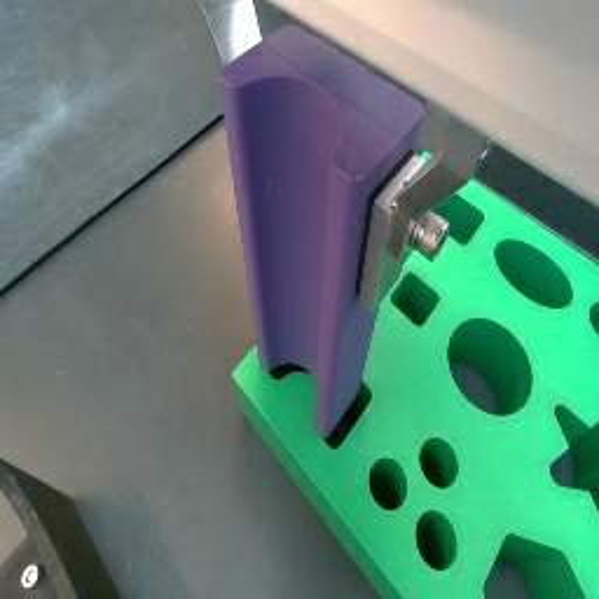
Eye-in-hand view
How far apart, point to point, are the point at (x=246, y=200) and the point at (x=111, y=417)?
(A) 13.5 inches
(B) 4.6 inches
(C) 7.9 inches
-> C
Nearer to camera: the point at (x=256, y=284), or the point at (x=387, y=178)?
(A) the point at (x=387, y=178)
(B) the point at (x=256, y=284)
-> A
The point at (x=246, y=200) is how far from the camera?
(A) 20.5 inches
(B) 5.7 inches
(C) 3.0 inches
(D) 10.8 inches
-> B
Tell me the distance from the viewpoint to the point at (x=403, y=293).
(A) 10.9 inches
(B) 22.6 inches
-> A
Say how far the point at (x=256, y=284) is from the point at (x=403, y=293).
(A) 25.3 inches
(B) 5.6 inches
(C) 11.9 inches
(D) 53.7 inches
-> B
